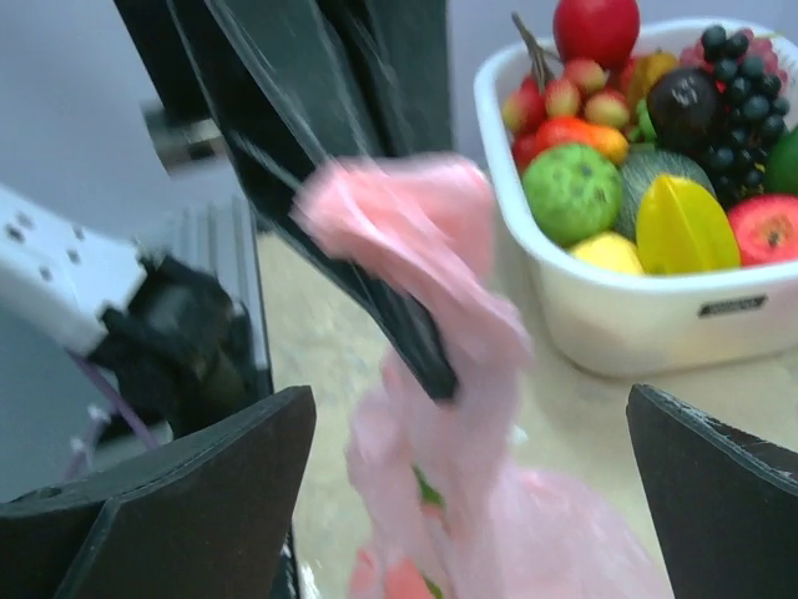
[request] Would you need to slide right to line up with the round red fruit at (782, 227)? Return a boolean.
[reply] True
[request] What is the current distance between the fingertips and the peach-coloured fruit at (562, 92)? Answer in centimeters. No need to be exact. Spell it out.
[reply] Thirty-nine centimetres
[request] Work out how far left or right the round yellow fruit at (606, 250) is from the claw. Answer in centimeters. No need to be exact. Spell it out.
[reply] Right by ten centimetres
[request] If the hand keeps moving straight where it points, how far until the fingertips are level with the round yellow fruit at (606, 250)? Answer in centimeters. No need to be exact. Spell it out.
[reply] Twenty-one centimetres
[request] How far forward must the end effector still travel before its fingertips draw level with the round red fruit at (782, 227)? Answer in centimeters. No need to be exact. Spell it out.
[reply] Twenty centimetres
